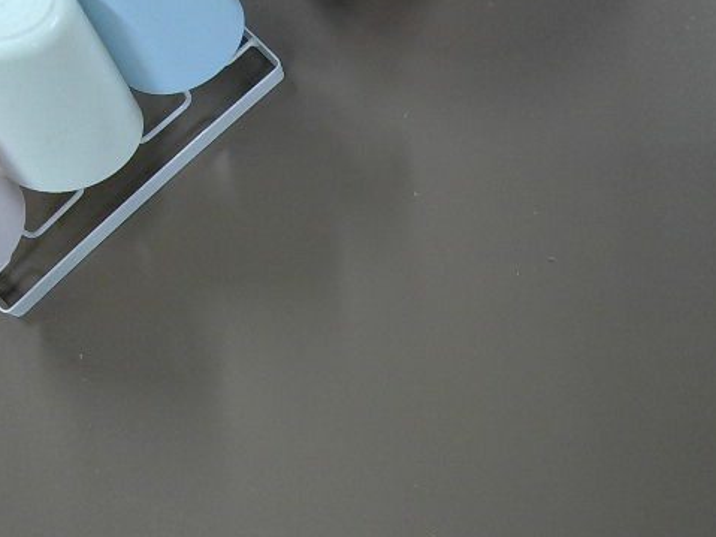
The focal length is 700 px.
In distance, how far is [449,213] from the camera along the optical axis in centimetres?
42.5

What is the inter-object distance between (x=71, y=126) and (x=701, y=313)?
351mm

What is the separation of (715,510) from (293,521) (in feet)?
0.77

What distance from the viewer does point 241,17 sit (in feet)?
1.21

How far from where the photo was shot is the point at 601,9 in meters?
0.45

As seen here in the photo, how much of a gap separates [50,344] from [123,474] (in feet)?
0.30

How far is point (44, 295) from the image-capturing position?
1.417 ft

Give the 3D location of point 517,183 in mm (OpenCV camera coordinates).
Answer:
(98, -52, 426)

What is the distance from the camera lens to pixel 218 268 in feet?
1.40

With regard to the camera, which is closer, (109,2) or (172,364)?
(109,2)

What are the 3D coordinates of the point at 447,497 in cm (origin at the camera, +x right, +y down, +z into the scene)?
(5.0, 12.8, 38.3)

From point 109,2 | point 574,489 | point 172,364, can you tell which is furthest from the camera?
point 172,364

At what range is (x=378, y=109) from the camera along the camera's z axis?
0.45 metres

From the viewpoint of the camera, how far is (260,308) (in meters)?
0.42

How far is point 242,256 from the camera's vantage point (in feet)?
1.41

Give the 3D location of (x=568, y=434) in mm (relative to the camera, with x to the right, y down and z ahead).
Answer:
(119, 94, 387)

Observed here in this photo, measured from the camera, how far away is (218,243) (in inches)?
17.01

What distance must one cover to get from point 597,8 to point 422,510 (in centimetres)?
33.2

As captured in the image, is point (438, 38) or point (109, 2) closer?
point (109, 2)

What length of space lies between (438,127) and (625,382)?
0.625ft

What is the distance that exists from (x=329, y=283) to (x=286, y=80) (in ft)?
0.45

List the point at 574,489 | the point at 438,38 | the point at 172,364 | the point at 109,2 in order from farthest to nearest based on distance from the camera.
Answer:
the point at 438,38 → the point at 172,364 → the point at 574,489 → the point at 109,2

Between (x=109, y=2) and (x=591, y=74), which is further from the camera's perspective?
(x=591, y=74)
